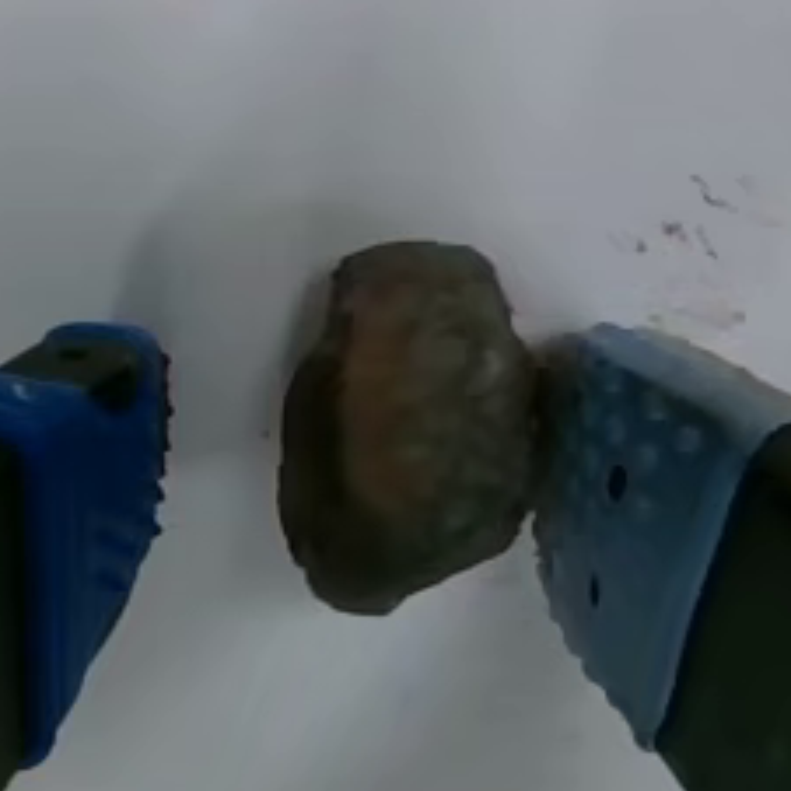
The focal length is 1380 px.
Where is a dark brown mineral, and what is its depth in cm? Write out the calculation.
Position in the image: (407, 442)
Endpoints: (285, 427), (533, 427)
Size in pixels = 533 - 285 = 248 px
Physical size ~ 2.2 cm
Distance = focal length * physical size / size in pixels = 1380 * 2.2 / 248 = 12.2 cm
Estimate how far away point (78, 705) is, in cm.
13.3
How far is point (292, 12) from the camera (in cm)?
10.6
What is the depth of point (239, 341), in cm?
11.8
